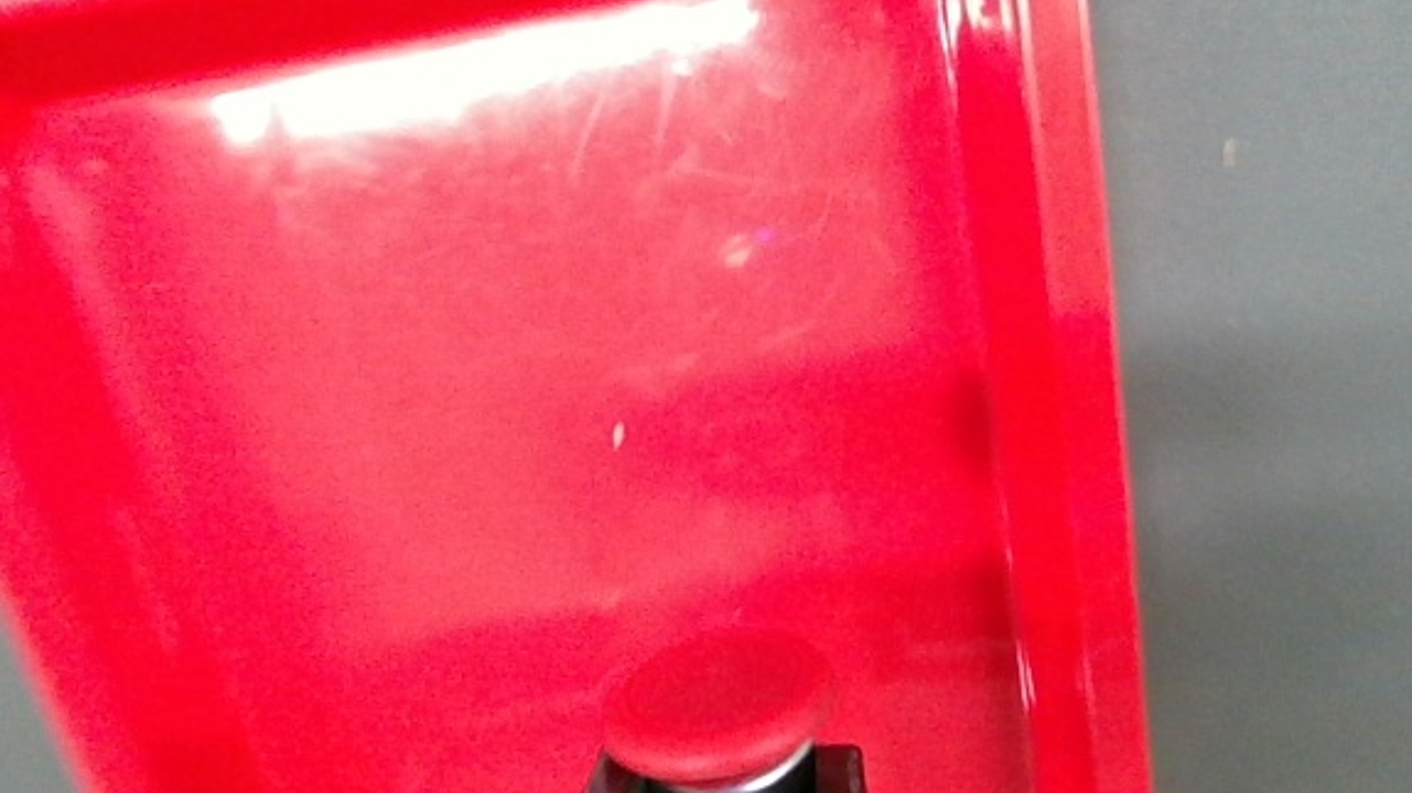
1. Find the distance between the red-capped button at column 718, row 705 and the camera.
It's 14.3 cm away.
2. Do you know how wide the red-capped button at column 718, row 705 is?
Looks like 3.4 cm.
